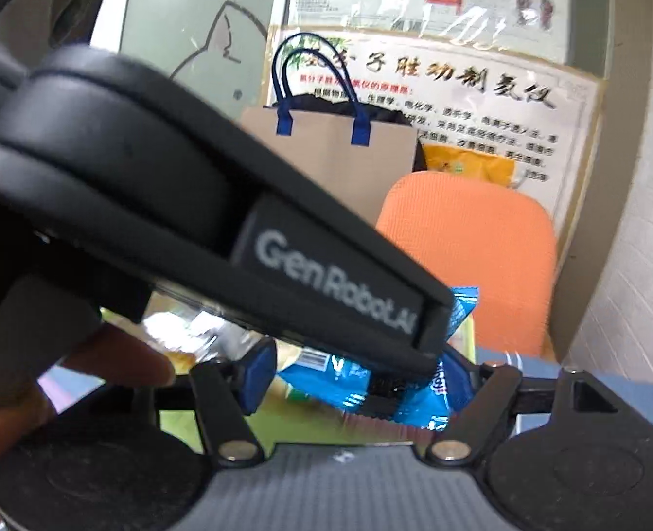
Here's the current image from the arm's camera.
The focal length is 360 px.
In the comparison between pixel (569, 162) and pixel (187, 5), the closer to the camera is pixel (569, 162).
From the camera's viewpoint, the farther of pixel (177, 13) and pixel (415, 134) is pixel (177, 13).
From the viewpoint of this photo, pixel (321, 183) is 80.3 centimeters away.
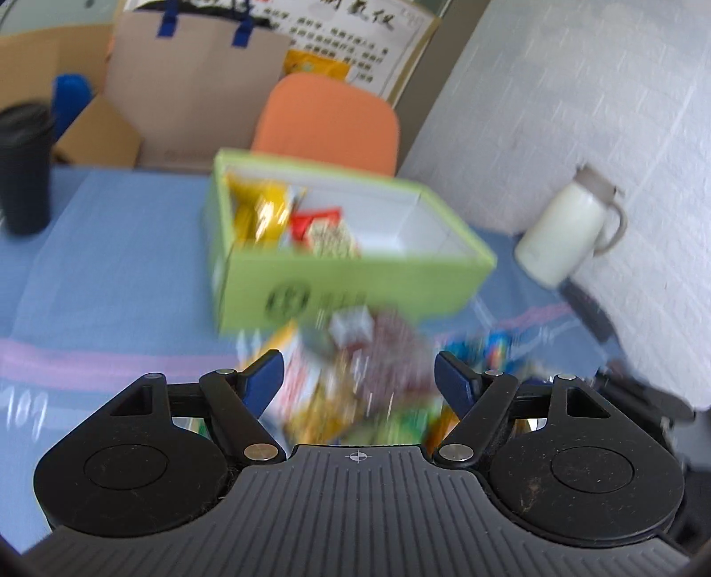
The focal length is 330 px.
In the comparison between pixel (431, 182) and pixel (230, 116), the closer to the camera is pixel (230, 116).
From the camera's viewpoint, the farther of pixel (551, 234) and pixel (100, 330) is pixel (551, 234).
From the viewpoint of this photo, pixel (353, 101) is 71.1 centimeters away.
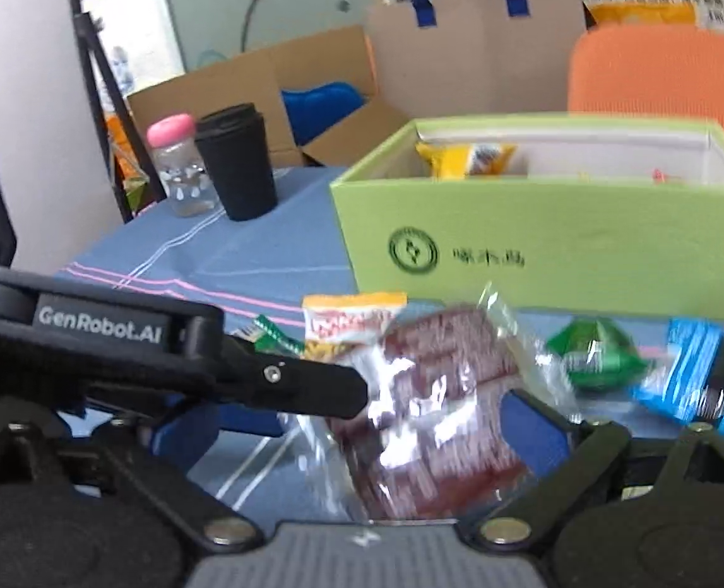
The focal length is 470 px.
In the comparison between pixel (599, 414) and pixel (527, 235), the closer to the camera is pixel (599, 414).
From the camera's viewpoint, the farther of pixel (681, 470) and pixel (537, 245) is pixel (537, 245).
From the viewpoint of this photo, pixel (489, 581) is 4.7 centimeters away.
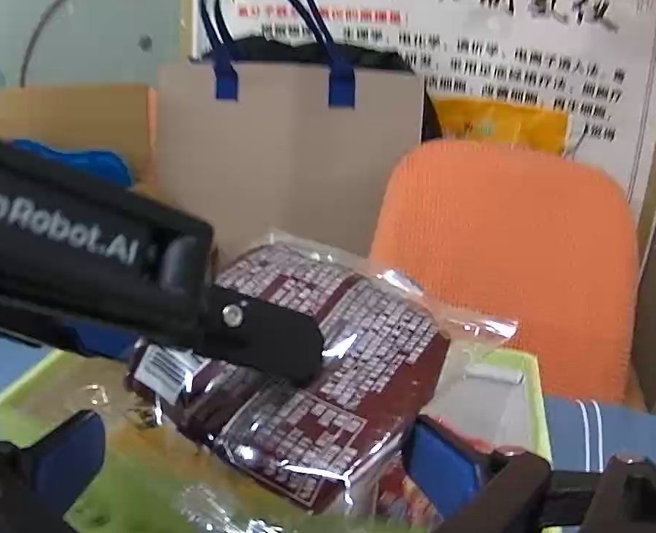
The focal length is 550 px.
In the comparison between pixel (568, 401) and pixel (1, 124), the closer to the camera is pixel (568, 401).
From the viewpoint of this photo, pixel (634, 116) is 88.1 centimeters away.
